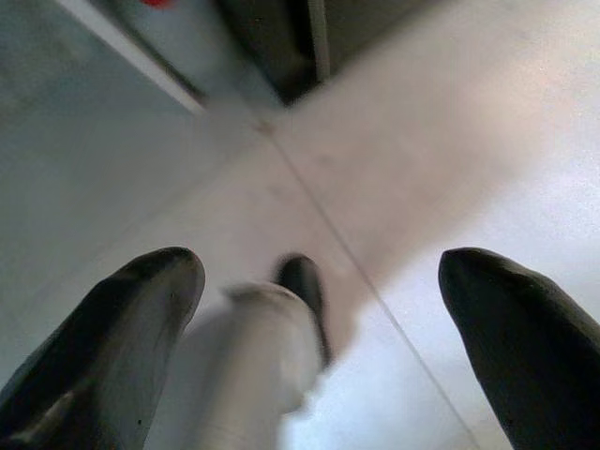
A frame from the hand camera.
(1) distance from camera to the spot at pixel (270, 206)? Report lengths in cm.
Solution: Approx. 63.5 centimetres.
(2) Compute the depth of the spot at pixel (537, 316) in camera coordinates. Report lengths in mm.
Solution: Approx. 67 millimetres.
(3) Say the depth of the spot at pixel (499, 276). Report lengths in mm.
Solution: Approx. 79 millimetres.
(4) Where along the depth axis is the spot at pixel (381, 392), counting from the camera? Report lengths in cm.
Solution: Approx. 59.9 centimetres.
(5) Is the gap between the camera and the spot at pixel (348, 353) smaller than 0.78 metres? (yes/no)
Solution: Yes.
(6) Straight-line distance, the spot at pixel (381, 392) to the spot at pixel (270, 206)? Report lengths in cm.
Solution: Approx. 34.7 centimetres.
